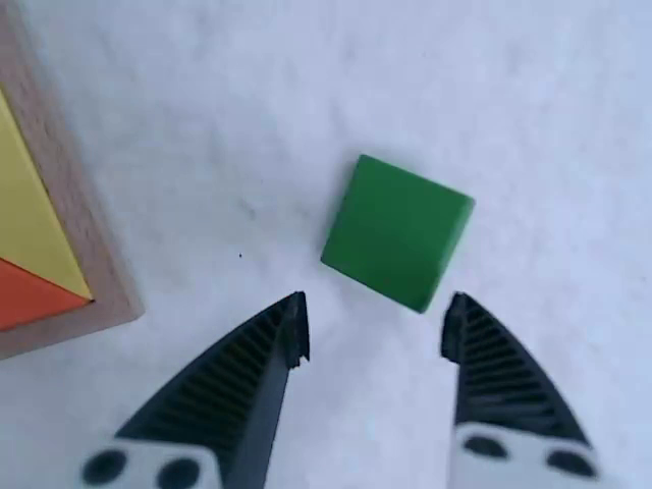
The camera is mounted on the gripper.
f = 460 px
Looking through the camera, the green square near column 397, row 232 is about 0.137 metres away.
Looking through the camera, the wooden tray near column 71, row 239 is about 0.147 metres away.
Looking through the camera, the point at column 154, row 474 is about 0.072 metres away.
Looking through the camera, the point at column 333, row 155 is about 0.142 metres away.
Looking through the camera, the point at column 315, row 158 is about 0.143 metres away.
